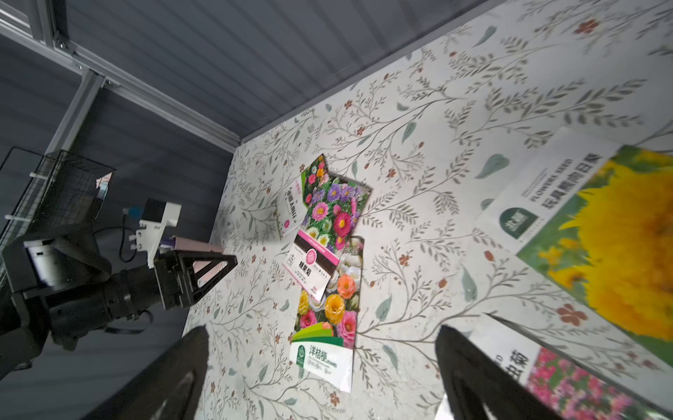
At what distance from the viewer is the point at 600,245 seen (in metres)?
0.180

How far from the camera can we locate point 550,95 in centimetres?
23.1

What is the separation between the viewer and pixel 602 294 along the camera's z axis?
17.2cm

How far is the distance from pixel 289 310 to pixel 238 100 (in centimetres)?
50.7

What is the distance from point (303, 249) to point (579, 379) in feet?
1.085

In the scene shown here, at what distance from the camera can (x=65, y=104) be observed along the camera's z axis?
539mm

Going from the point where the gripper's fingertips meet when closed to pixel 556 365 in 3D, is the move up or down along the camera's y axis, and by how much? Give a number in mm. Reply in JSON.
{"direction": "down", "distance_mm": 62}

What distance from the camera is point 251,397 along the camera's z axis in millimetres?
388

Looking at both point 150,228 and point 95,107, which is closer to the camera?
point 150,228

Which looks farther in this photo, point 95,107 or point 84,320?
point 95,107

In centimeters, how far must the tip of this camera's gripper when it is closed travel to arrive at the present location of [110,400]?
6.5

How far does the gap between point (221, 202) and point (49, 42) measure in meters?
0.480

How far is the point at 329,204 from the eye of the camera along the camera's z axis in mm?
398

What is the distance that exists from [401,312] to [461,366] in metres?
0.195

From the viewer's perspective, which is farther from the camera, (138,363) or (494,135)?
(138,363)

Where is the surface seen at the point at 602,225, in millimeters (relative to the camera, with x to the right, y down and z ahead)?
(214, 14, 182)

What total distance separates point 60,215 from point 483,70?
79.8 cm

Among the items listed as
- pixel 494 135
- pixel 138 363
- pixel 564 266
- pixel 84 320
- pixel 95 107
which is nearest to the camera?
pixel 564 266

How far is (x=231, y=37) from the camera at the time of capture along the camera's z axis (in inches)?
17.93

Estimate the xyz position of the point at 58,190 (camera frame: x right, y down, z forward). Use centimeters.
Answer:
(-56.5, -2.9, 49.6)

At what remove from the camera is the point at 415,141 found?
319 millimetres

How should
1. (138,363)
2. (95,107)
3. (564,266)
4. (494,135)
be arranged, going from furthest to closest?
(138,363)
(95,107)
(494,135)
(564,266)

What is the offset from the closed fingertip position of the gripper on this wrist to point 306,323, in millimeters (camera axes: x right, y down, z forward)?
(-31, 115, 260)

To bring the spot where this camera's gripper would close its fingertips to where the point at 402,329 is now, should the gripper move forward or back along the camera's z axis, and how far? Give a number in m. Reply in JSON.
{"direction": "forward", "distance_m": 0.164}

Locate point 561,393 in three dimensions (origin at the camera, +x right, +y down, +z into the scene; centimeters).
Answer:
(17.1, 12.7, 17.1)

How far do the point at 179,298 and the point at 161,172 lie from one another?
503 millimetres

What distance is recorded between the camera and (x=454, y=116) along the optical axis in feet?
0.963
